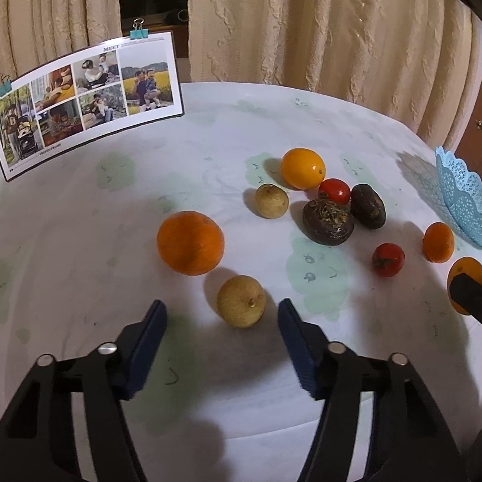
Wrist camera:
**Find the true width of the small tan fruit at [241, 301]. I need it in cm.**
That'd be about 2.6cm.

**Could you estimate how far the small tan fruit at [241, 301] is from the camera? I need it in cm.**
11.1cm from the camera.

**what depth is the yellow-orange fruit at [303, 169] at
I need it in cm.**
I'd estimate 17.4cm.

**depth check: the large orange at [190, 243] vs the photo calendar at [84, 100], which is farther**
The photo calendar, I'd say.

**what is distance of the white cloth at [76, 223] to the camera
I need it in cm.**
Somewhere near 16.8cm.

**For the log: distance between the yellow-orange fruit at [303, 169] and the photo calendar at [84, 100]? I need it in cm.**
29.3cm

